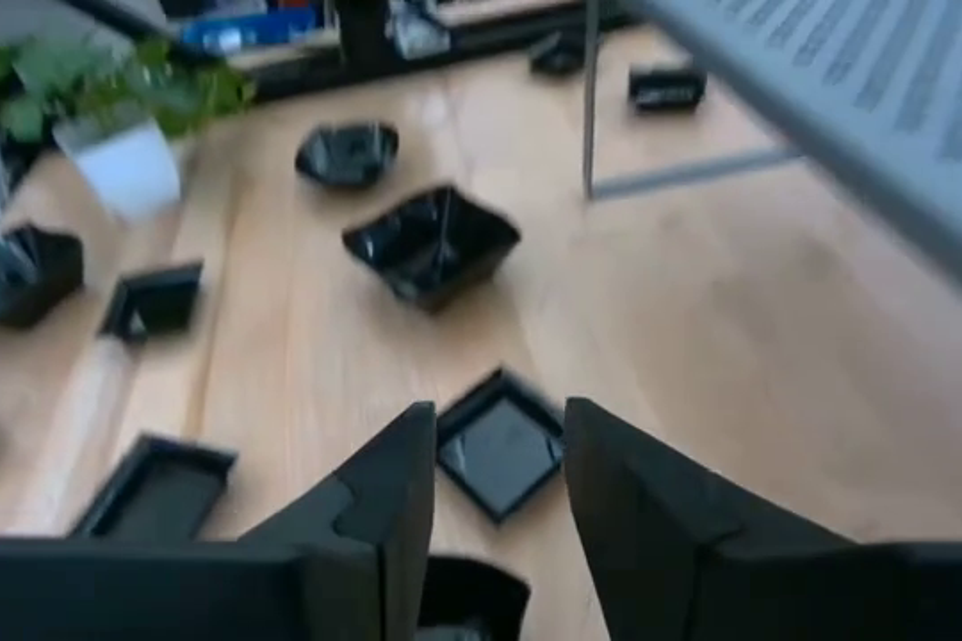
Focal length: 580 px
the square plate at (x=494, y=444) depth value: 27.7 cm
vertical aim offset for the square plate at (x=494, y=444), gripper frame: Down by 9.5 cm
